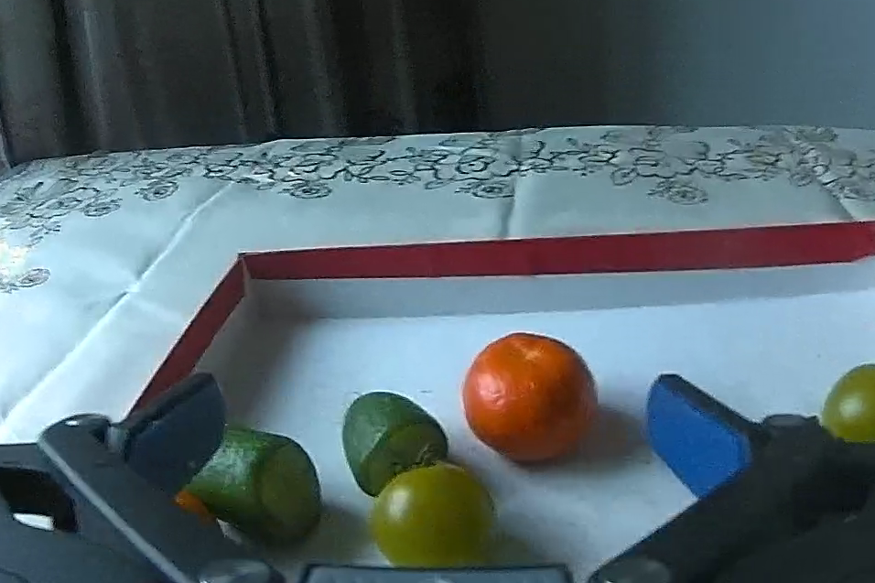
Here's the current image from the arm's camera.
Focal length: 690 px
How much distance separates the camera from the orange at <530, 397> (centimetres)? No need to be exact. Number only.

21

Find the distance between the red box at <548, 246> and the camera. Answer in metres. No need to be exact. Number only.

0.30

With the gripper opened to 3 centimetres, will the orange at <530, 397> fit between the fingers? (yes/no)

no

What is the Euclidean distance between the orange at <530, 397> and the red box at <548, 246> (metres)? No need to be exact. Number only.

0.10

